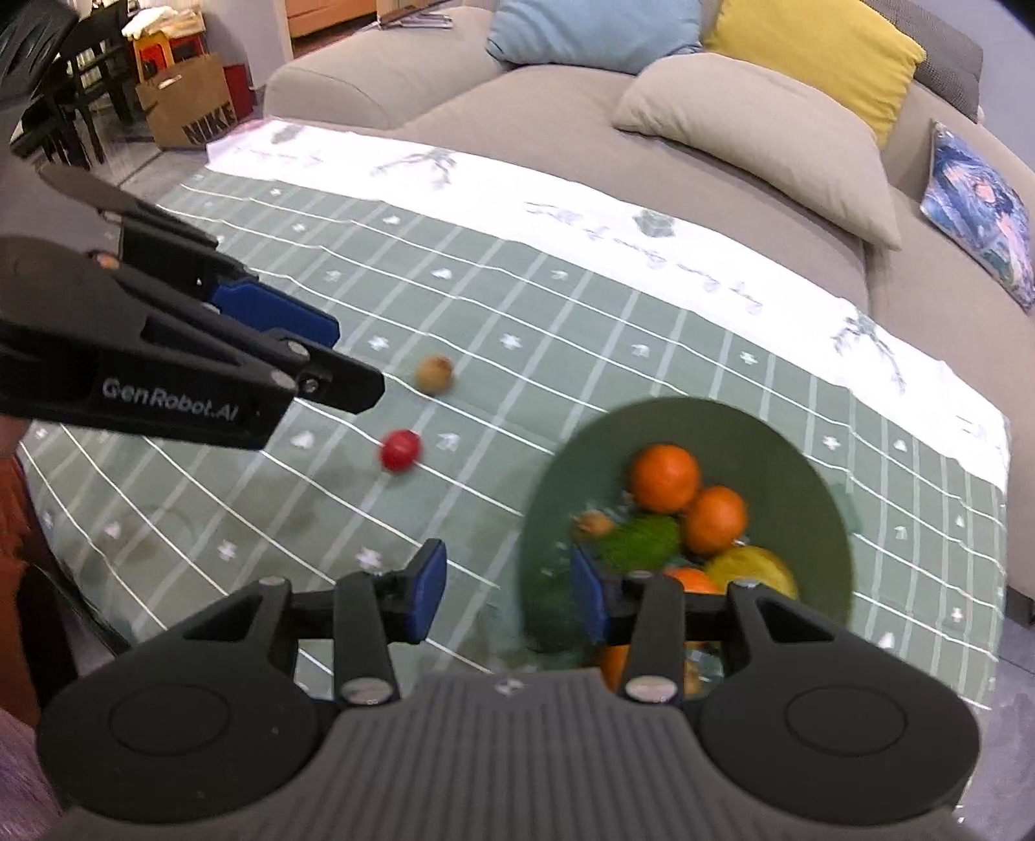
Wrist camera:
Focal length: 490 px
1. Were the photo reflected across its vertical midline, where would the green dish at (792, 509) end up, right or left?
Left.
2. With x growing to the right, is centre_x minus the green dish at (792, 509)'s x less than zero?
Yes.
